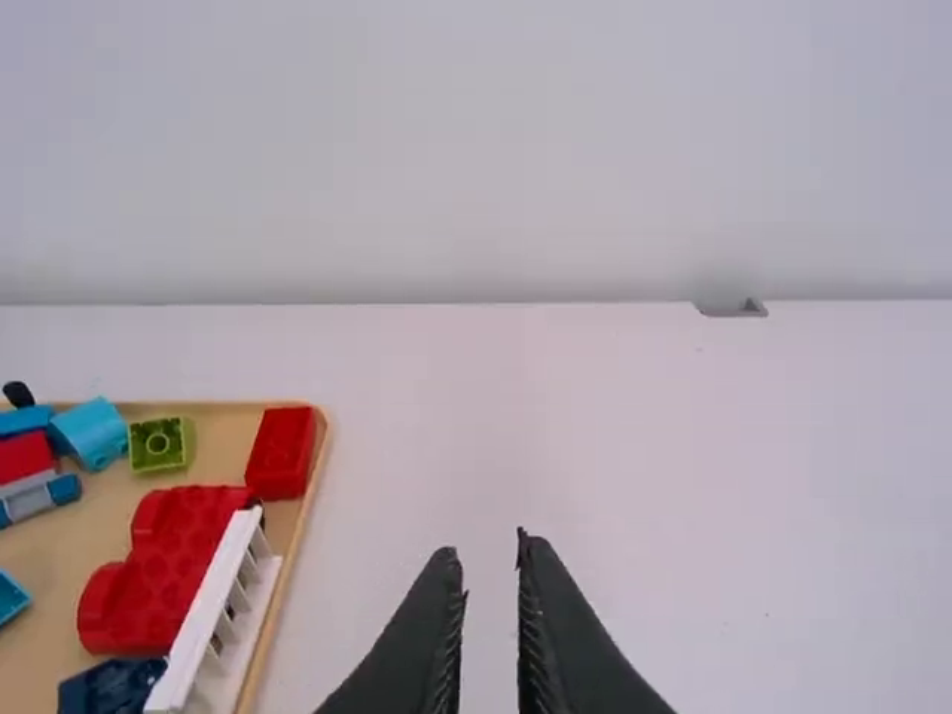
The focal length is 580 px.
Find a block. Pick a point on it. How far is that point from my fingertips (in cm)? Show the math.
Where the fingertips would meet: at (491, 573), depth ≈ 9.5 cm
Block: at (283, 452), depth ≈ 35.3 cm
Ahead = object depth - fingertip depth = 35.3 - 9.5 = 25.8 cm
Right of the fingertips ≈ -12.5 cm
Down from the fingertips ≈ 2.0 cm
Total distance = sqrt(ahead^2 + right^2 + down^2) = sqrt(25.8^2 + (-12.5)^2 + 2.0^2) = 28.7 cm
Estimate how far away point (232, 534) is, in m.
0.277
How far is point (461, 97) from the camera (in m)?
0.497
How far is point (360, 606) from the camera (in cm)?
29.5
